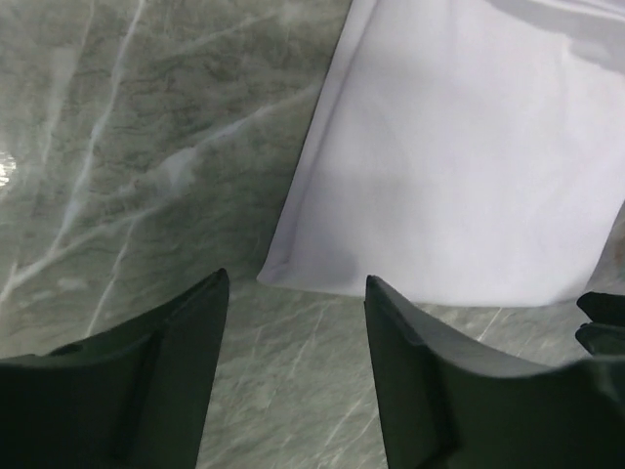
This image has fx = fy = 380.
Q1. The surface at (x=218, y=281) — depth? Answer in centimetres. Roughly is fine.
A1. ~13 centimeters

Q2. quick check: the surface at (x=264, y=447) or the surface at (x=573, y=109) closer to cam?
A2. the surface at (x=573, y=109)

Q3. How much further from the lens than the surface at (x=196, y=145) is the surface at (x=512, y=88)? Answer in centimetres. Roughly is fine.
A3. ~4 centimeters

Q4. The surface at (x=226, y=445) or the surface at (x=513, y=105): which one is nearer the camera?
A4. the surface at (x=513, y=105)

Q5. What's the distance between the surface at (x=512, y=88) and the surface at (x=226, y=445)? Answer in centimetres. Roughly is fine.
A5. ~23 centimeters

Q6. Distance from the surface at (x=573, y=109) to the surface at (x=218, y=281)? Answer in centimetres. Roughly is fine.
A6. ~20 centimeters

